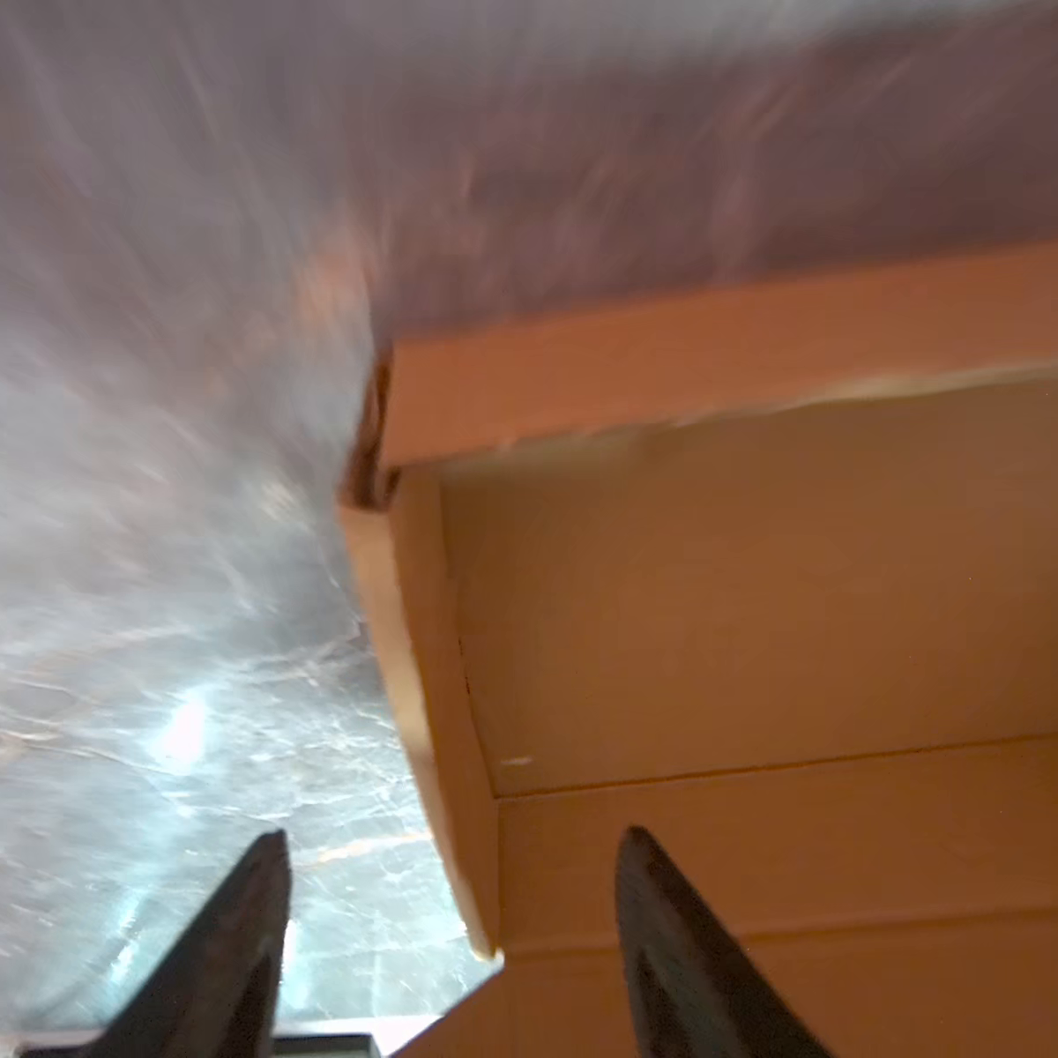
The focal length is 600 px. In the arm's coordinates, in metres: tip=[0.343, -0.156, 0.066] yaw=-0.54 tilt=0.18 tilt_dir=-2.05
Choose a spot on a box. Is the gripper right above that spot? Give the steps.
Box: at (825, 575)
Spot straight below the gripper: (445, 790)
Offset right in the picture ≈ 0.085 m
Offset up in the picture ≈ 0.009 m
Picture right, in the arm's axes = (cos(yaw), sin(yaw)) = (cos(-0.54), sin(-0.54)) = (0.858, -0.514)
Picture up, in the arm's axes = (-sin(yaw), cos(yaw)) = (0.514, 0.858)
Move = offset right * picture right + offset up * picture up = 0.085 * (0.858, -0.514) + 0.009 * (0.514, 0.858) = (0.078, -0.036) m
Target = tip + move = (0.343, -0.156) + (0.078, -0.036) = (0.421, -0.192) m
Distance to move = sqrt(0.078^2 + (-0.036)^2) = 0.086 m
Lined up (within 0.02 m)? 0.086 >= 0.02, so no
